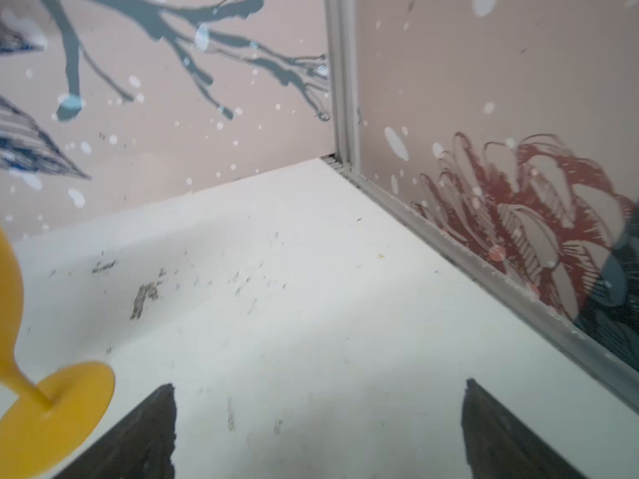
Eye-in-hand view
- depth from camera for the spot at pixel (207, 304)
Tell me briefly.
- Depth: 27.0 centimeters.
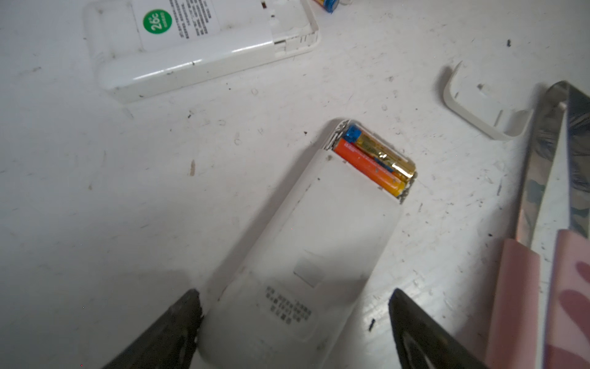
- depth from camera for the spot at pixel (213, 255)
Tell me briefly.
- Depth: 10.8 centimeters.
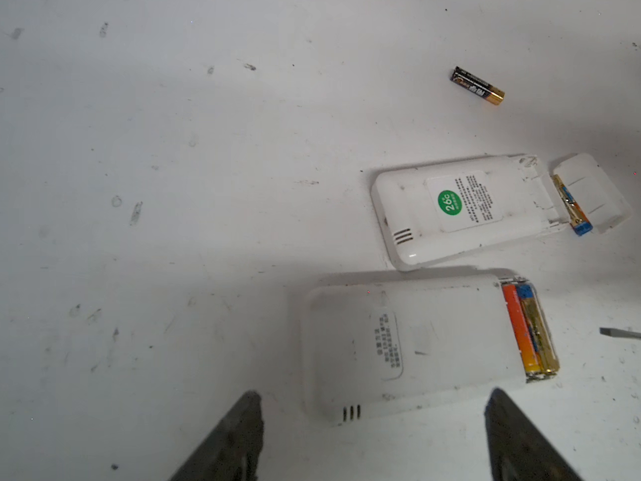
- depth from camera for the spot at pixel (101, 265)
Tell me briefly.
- Depth: 16.7 centimeters.
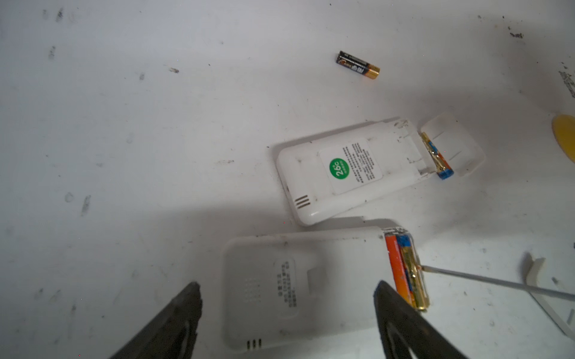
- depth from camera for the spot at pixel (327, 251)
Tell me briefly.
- Depth: 12.8 centimeters.
